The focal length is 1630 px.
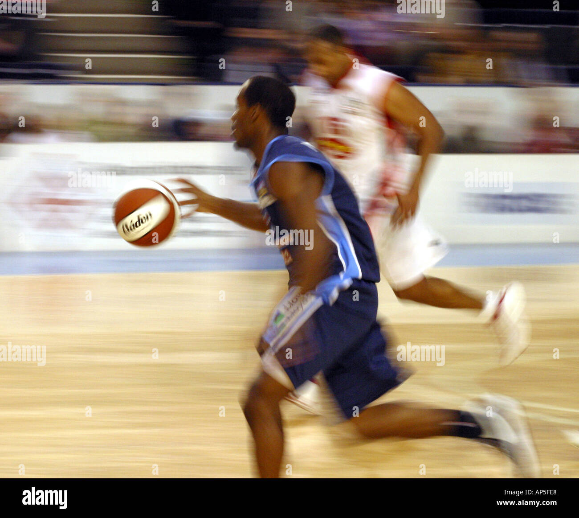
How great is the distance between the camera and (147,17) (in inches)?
846

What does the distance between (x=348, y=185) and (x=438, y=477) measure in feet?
4.49

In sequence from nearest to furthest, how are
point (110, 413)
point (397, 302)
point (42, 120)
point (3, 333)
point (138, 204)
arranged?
point (138, 204) → point (110, 413) → point (3, 333) → point (397, 302) → point (42, 120)

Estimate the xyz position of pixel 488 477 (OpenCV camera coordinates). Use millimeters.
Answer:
(777, 849, 6359)

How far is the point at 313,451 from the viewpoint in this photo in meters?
6.94

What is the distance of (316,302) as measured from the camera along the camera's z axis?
5.29 m

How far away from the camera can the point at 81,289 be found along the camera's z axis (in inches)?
569

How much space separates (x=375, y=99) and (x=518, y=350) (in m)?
1.37

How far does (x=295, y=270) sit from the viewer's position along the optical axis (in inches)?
212

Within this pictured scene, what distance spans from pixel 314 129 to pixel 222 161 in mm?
9977

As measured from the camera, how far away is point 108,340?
10.9m

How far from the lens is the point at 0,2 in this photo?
67.0 feet

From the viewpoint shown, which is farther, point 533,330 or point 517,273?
point 517,273

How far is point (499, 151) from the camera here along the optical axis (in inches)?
777

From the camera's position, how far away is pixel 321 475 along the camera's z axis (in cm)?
643

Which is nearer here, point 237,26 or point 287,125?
point 287,125

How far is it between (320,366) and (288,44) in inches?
579

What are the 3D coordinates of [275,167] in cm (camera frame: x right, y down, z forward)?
(-4, -29, 526)

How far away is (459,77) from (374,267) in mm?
15285

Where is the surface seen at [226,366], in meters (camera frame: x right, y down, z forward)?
(-0.38, 0.64, 9.77)

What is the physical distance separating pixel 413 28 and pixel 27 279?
7553 mm

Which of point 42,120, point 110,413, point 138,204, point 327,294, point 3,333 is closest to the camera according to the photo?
point 327,294

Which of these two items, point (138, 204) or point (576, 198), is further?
point (576, 198)
